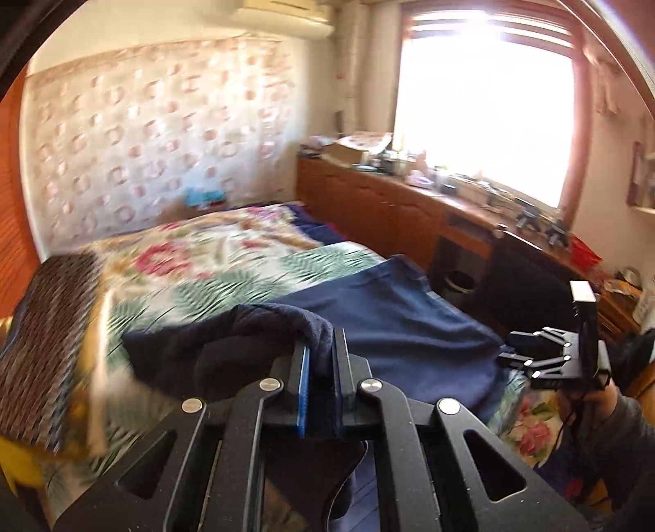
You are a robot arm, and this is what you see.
Of pixel (370, 300) and pixel (339, 208), the lower depth value goes to pixel (370, 300).
From the viewpoint of this photo, pixel (296, 83) is 1.73 m away.
As far as I can tell, pixel (318, 88) is 1.86 m from the camera.
Pixel (318, 88) and pixel (296, 83) are 0.24 m apart.
In this image, the depth of pixel (324, 126) is roughly 2.12 m.
